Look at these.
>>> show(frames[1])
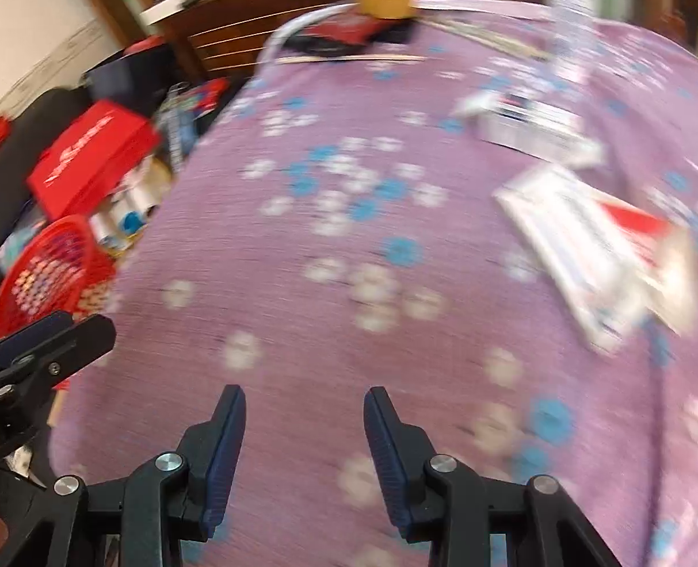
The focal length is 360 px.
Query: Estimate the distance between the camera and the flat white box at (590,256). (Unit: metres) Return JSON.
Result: {"answer_m": 0.168}
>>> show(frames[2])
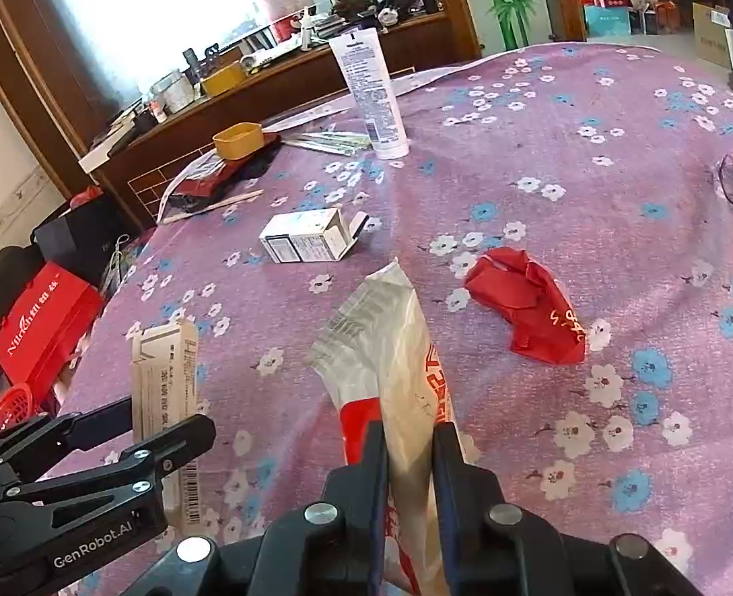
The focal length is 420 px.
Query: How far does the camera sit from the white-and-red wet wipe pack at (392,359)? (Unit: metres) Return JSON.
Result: {"answer_m": 0.113}
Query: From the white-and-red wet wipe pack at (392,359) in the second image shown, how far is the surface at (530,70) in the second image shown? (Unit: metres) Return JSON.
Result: {"answer_m": 0.637}
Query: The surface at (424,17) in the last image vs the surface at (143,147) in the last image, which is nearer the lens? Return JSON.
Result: {"answer": "surface at (424,17) in the last image"}
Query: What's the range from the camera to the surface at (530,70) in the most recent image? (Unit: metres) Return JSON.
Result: {"answer_m": 0.554}
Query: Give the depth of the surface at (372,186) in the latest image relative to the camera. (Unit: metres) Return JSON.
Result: {"answer_m": 0.442}
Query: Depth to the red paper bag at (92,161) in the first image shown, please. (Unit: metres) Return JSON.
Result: {"answer_m": 0.690}
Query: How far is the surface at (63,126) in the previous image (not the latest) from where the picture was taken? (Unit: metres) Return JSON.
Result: {"answer_m": 0.827}
